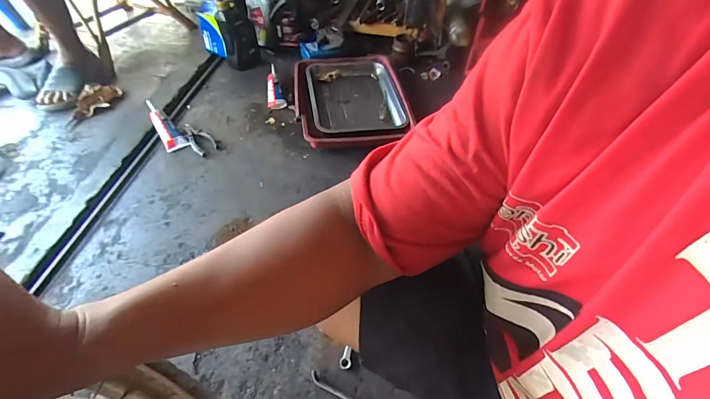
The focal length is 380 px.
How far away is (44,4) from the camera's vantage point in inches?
43.20

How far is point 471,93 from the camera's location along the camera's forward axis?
24.9 centimetres

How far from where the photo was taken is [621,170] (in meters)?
0.185

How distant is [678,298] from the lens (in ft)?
0.586

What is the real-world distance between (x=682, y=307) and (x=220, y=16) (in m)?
1.368

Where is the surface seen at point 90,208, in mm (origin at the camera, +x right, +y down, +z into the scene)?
(-654, 23, 942)

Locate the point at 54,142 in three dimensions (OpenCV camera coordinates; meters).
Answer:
(-0.867, -0.166, 1.103)

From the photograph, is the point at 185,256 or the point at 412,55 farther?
the point at 412,55

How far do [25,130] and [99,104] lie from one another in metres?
0.221

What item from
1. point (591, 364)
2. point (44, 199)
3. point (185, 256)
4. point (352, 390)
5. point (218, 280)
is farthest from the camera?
point (44, 199)

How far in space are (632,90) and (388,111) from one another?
40.08 inches

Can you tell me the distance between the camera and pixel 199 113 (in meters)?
1.190

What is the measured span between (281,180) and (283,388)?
1.674 ft

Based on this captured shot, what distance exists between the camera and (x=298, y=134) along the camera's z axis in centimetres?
111.9

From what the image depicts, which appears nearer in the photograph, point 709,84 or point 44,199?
point 709,84

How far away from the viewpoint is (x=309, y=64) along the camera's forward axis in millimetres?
1290

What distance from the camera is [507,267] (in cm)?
26.9

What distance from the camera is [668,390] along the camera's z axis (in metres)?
0.189

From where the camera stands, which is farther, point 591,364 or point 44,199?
point 44,199

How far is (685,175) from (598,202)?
3.6 centimetres

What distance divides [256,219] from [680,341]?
2.758 feet

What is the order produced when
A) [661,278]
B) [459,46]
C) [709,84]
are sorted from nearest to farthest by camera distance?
[709,84]
[661,278]
[459,46]

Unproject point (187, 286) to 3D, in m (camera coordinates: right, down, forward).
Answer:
(-0.115, 0.060, 0.262)
